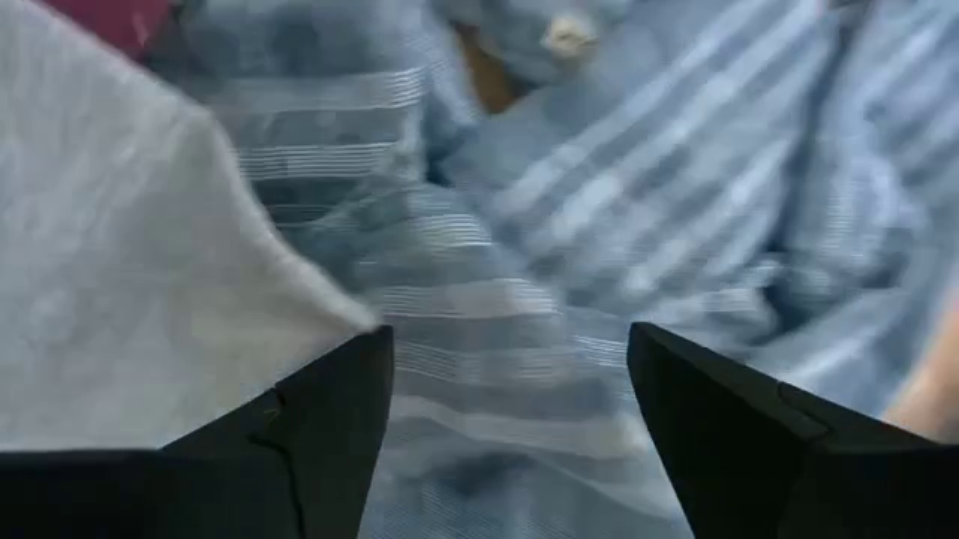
Operator: Give the horizontal offset in the image from the fingertips to the grey cloth at 135,256. [millimetres]
Robot: Just about 86 millimeters to the left.
Operator: Could you estimate how far the grey cloth at 135,256 is from the camera, in millimetres?
Robot: Roughly 108 millimeters.
Operator: To center the gripper's aim on the grey cloth at 135,256, which vertical direction in the camera picture?
Robot: Up, in the camera frame.
